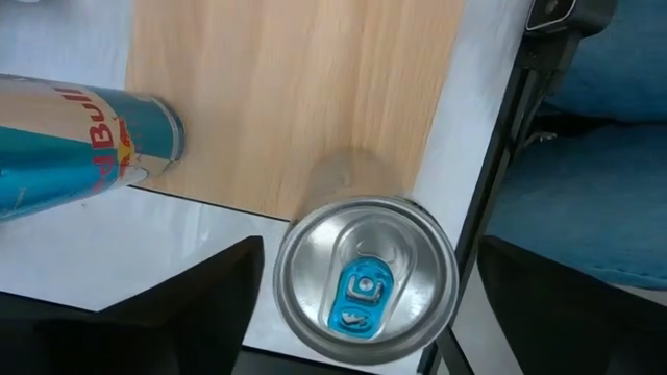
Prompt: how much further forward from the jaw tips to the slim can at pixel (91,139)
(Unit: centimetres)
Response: Roughly 3.5 cm.

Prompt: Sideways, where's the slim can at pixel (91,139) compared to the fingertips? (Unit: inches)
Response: Something like 4.3 in to the left.

